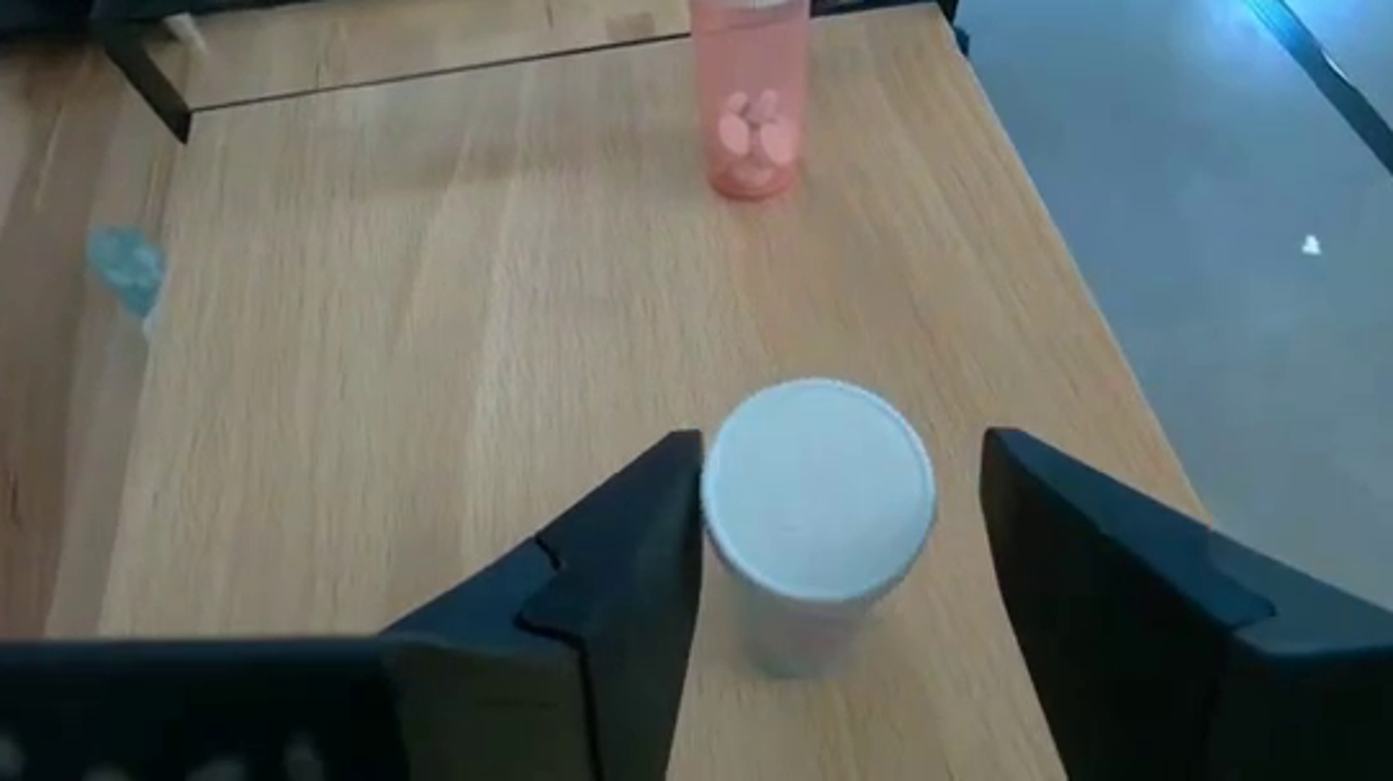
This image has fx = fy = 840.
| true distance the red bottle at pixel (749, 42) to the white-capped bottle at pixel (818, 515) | 10 cm |
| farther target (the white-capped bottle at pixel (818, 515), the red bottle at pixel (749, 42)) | The red bottle |
